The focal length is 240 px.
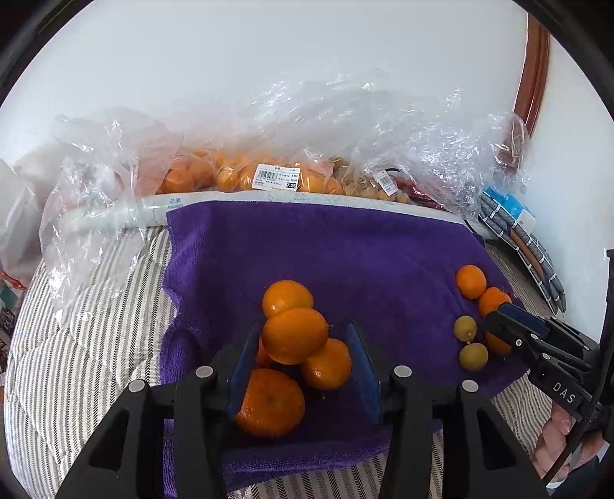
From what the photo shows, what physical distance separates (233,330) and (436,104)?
0.398 m

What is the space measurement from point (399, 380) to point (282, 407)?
2.51 inches

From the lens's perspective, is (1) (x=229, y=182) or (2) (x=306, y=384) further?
(1) (x=229, y=182)

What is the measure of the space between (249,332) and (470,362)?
0.588 ft

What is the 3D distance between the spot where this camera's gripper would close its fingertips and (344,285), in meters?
0.085

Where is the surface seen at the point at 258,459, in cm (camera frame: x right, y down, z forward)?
(-2.1, 8.9, 8.0)

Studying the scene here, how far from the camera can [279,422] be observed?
9.9cm

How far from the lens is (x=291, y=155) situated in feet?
0.975

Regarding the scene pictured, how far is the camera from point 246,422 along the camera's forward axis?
97 mm

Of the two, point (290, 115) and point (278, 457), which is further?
point (290, 115)

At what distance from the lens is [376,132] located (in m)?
0.309

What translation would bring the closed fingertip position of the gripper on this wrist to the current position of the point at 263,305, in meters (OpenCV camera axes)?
(-0.026, -0.009, 0.026)

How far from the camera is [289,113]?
28.5cm

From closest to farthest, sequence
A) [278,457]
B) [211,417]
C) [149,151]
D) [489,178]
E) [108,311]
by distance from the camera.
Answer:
[211,417], [278,457], [108,311], [149,151], [489,178]

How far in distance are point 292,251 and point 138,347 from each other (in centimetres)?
15.8

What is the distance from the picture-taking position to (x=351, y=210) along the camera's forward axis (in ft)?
0.784

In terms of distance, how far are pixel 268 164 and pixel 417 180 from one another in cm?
20.8

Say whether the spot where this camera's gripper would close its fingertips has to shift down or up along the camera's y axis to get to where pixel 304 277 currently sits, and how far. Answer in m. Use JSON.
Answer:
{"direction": "up", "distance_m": 0.026}

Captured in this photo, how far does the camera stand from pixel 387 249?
0.813ft

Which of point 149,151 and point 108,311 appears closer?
point 108,311

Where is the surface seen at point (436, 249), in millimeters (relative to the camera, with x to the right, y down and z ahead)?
(167, -21, 263)

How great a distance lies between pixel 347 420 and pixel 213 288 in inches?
5.05

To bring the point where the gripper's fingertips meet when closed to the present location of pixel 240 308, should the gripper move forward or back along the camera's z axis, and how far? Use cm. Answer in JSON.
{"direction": "forward", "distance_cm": 3.9}

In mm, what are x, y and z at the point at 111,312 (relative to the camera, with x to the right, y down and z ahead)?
(-162, 39, 147)

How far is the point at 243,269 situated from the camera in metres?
0.192

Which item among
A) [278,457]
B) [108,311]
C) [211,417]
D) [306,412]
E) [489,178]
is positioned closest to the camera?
[211,417]

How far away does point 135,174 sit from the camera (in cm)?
13.4
